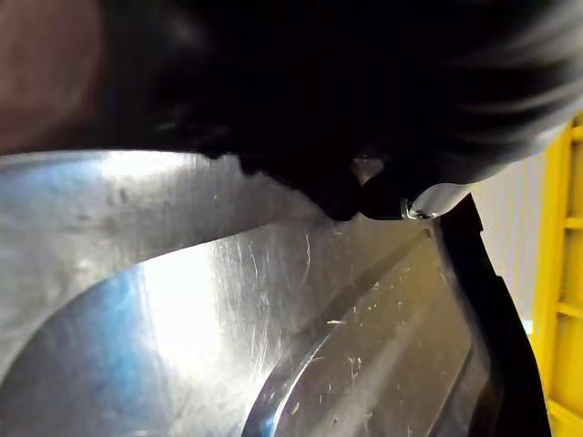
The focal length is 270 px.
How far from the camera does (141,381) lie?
0.068 metres

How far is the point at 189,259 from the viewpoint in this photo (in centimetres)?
7.8

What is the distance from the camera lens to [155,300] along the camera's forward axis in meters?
0.072

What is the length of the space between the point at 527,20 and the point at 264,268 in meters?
0.084

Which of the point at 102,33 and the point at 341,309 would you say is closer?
the point at 102,33

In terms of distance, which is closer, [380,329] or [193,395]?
[193,395]

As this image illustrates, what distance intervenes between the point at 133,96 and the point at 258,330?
0.246 feet

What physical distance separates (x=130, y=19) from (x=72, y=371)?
7.9cm

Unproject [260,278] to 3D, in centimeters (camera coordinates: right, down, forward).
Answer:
(-1.3, 1.7, 9.2)

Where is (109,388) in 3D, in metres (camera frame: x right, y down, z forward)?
(-0.044, 0.038, 0.064)

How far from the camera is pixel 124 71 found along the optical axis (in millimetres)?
67

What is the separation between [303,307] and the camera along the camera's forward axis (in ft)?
0.337

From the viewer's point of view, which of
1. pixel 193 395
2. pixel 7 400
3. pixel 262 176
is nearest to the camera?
pixel 7 400

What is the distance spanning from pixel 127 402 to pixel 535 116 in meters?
0.110

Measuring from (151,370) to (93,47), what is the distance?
3.07 inches

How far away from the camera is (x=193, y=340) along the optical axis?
0.250 ft

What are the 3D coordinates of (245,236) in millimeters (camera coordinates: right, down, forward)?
(-18, 3, 90)

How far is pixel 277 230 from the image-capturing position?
10.0 cm

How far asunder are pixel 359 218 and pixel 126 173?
0.307 feet

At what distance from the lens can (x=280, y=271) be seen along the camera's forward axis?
0.320 feet

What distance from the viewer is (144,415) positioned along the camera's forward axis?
0.068 metres

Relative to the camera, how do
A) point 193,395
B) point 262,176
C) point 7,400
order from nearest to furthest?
point 7,400
point 193,395
point 262,176

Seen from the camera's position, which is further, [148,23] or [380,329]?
[380,329]
